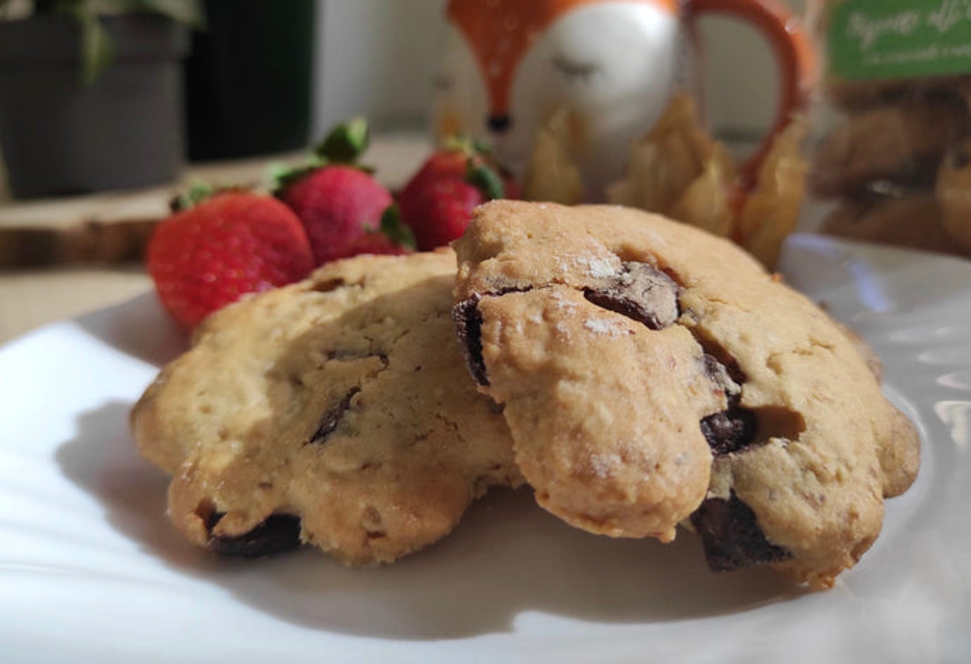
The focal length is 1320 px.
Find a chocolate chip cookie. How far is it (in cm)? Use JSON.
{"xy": [677, 387], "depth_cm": 21.8}
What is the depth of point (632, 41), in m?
0.374
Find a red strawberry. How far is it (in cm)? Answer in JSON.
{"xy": [225, 253], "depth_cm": 30.8}
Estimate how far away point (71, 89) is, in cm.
43.6
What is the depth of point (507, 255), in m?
0.230
